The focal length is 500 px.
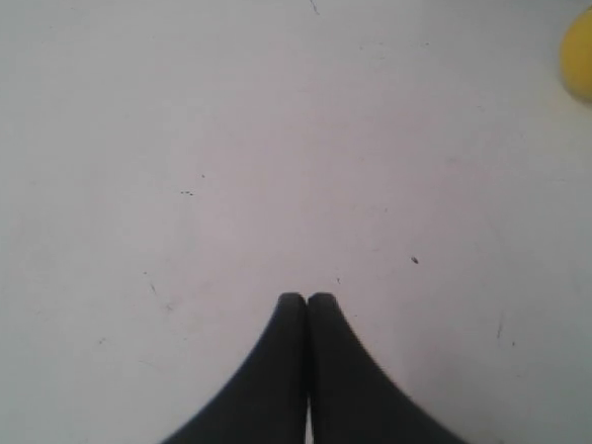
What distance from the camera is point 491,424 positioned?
0.212 meters

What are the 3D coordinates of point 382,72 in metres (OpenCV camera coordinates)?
(0.065, -0.113, 0.372)

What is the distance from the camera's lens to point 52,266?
30.3cm

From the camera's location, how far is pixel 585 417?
0.208 metres

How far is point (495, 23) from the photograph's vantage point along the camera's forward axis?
1.254 feet

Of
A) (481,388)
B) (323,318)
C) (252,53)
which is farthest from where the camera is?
(252,53)

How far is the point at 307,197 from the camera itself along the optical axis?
305 millimetres

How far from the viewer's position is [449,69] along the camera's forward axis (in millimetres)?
360

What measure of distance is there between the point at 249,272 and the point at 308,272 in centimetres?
3.3

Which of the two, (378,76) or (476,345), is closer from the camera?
(476,345)

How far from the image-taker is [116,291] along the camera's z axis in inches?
11.16

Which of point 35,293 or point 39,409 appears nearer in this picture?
point 39,409

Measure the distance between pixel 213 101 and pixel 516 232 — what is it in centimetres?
23.7

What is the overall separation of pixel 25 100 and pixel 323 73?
0.829 ft

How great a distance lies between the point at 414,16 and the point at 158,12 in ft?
0.811

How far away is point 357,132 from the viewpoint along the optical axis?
1.098 feet

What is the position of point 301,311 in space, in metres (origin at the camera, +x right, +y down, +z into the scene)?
(0.001, 0.019, 0.106)

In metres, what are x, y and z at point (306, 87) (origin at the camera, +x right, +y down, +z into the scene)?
(0.008, -0.103, 0.376)

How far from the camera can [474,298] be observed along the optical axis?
0.247m

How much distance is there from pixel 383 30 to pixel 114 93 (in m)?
0.227

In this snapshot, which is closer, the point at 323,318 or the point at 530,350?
the point at 323,318

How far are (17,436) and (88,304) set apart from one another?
69 mm

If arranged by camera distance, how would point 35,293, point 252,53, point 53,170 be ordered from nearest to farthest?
point 35,293 < point 53,170 < point 252,53
